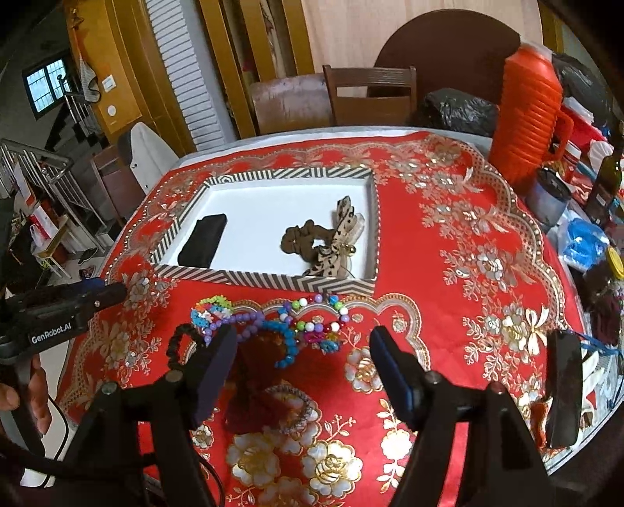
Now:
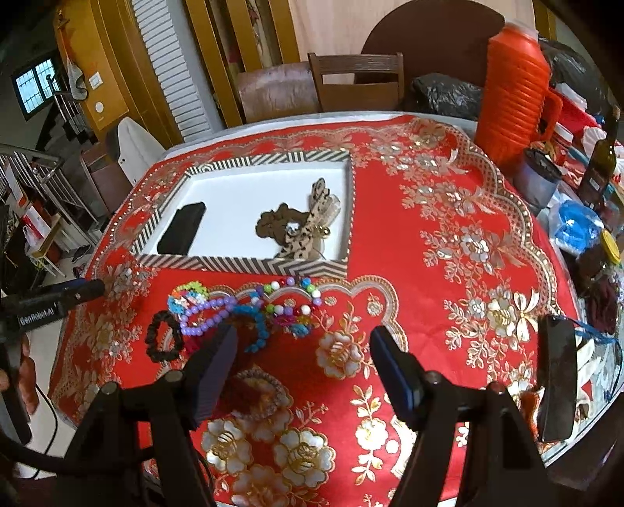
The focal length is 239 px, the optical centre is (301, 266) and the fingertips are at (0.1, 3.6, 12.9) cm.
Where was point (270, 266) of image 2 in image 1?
[299, 283]
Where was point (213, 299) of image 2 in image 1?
[239, 314]
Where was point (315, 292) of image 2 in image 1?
[343, 309]
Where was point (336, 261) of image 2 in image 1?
[365, 280]
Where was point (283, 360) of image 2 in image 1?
[312, 375]
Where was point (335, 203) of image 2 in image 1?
[360, 221]
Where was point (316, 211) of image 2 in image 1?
[342, 229]
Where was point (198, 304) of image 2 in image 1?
[223, 318]
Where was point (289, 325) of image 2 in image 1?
[318, 341]
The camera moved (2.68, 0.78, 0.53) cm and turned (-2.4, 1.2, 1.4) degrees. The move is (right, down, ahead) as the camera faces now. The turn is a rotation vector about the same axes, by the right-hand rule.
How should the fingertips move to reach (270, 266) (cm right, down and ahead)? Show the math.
Same point in image 1: (299, 283)
Lens distortion: small
Corrected for the turn = (299, 283) rotated by (2.4, -1.2, -1.4) degrees = (294, 273)
Disparity in x = 294 - 270 = 24 px
Pixels from centre = 294 - 301 = -7 px
Depth = (focal length * move right - pixels from centre * move ahead) / disparity = (239 * 2.68 - (-7) * 0.53) / 24 = (640.52 - (-3.71)) / 24 = 644.23 / 24 = 26.8 cm
Right of the camera = (x - centre x) * depth / focal length = (270 - 301) * 26.8 / 239 = -3.5 cm
Down from the camera = (y - centre y) * depth / focal length = (266 - 266) * 26.8 / 239 = 0.0 cm
From the fingertips = (right, down, depth) - fingertips = (-3.5, 0.0, 26.8) - (0.1, 3.6, 12.9) = (-3.6, -3.6, 13.9) cm
Would the fingertips close on that exact spot? no
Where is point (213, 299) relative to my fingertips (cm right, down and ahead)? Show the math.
Same point in image 1: (239, 314)
Lens distortion: too large to triangulate
Estimated depth ≈ 27.0 cm
Right of the camera ≈ -10.4 cm
Down from the camera ≈ 3.9 cm
From the fingertips = (right, down, depth) - fingertips = (-10.4, 3.9, 27.0) - (0.1, 3.6, 12.9) = (-10.5, 0.3, 14.1) cm
Would the fingertips close on that exact spot? no
